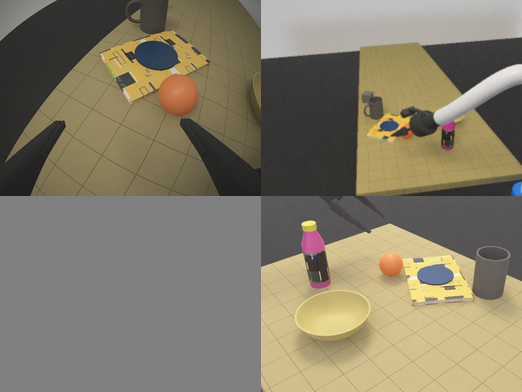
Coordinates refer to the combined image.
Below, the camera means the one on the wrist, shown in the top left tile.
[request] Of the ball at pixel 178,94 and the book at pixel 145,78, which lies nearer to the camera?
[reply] The ball.
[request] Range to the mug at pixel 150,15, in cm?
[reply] 26.5 centimetres.
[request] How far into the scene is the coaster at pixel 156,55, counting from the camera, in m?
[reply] 0.246 metres.
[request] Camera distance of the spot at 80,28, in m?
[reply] 1.917 metres.
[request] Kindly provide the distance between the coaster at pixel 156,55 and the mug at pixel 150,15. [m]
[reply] 0.109 metres.
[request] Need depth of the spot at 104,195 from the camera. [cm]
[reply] 14.0 centimetres.
